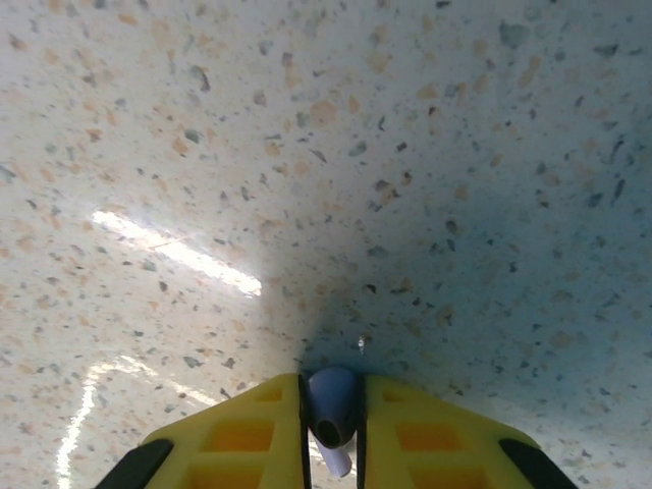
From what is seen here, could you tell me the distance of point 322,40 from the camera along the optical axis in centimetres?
6.7

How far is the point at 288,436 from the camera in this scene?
63 mm

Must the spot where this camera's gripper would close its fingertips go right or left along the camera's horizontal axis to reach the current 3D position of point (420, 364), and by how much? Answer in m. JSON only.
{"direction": "right", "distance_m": 0.019}

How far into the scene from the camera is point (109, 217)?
0.086m

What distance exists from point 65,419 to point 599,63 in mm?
151

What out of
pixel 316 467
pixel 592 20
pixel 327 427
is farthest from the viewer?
pixel 316 467

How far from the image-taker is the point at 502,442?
0.060m

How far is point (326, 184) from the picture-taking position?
0.251 feet

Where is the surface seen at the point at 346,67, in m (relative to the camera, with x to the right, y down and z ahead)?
(0.003, -0.031, 0.068)

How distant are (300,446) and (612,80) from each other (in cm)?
7.6

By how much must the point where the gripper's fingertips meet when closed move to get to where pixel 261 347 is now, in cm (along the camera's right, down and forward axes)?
(-1.7, -1.1, 0.0)

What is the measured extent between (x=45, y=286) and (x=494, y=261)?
0.103 m

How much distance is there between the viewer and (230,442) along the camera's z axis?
2.76 inches

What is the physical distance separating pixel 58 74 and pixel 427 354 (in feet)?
0.307

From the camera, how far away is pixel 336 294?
0.279 ft

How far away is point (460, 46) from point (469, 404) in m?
0.074

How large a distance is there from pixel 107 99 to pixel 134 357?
0.061 m

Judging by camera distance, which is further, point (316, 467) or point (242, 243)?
point (316, 467)

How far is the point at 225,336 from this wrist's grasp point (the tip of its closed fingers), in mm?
29

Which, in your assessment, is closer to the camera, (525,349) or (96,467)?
(525,349)

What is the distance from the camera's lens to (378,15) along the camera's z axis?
0.064 metres

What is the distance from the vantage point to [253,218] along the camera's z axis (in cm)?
8.1

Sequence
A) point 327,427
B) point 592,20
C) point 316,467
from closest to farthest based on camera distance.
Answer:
point 592,20 < point 327,427 < point 316,467

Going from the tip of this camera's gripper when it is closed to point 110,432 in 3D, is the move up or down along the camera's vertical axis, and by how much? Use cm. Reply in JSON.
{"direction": "down", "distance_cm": 1.8}

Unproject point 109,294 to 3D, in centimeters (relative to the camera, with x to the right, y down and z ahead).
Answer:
(-5.2, 1.1, 9.4)

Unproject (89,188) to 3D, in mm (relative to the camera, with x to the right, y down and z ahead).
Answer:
(-51, -13, 84)
